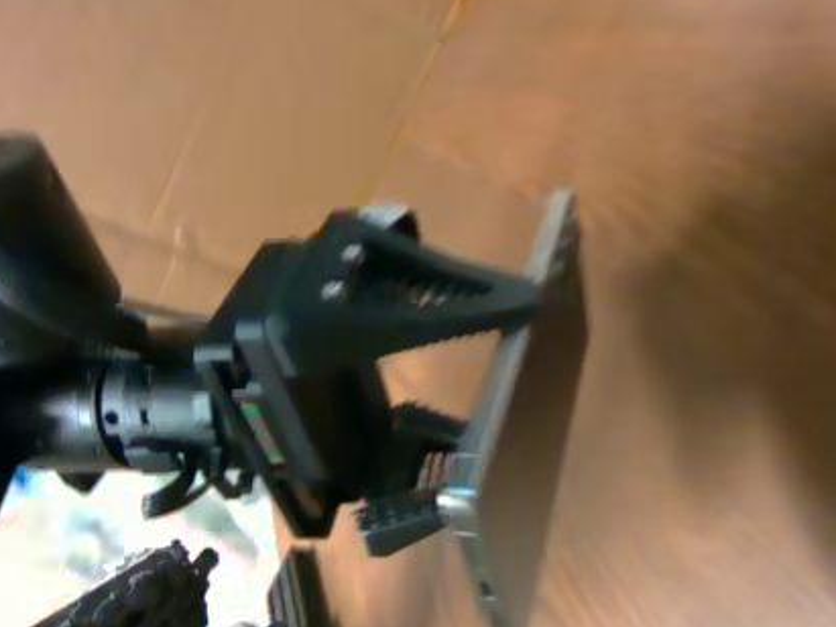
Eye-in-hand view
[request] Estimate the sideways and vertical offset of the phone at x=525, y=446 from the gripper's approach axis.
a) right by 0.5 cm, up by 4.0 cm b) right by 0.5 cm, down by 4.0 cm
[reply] b
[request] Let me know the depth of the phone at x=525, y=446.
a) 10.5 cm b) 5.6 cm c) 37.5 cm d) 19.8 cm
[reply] d
